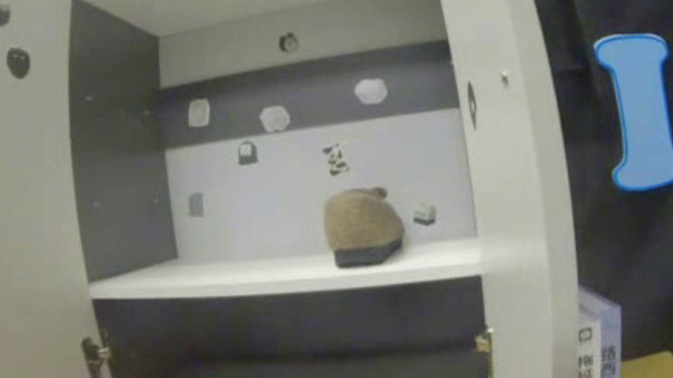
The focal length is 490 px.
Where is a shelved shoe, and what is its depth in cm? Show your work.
Location: (364, 227)
Opposite edges: (324, 230), (404, 223)
Size in pixels = √((404 − 324)² + (230 − 223)²) = 80 px
Physical size ≈ 9.5 cm
Depth = focal length × physical size ÷ size in pixels = 490 × 9.5 ÷ 80 = 58.2 cm
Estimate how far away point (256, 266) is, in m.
0.638
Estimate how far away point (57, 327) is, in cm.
46.2
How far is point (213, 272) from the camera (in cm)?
59.2
